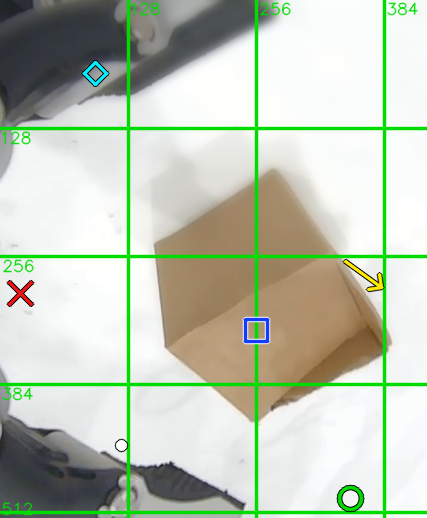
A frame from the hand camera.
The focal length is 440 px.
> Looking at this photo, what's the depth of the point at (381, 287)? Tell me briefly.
Looks like 299 mm.
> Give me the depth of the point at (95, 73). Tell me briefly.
81 mm.
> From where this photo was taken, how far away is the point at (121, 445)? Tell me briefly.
Roughly 350 mm.
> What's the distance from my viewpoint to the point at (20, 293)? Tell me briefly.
254 mm.
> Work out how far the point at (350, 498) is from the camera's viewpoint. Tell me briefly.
Roughly 483 mm.
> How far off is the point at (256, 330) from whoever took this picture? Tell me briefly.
Estimated at 194 mm.
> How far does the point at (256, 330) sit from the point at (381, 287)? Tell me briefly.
Best guess: 144 mm.
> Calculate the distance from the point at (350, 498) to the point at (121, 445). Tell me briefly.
Straight line: 294 mm.
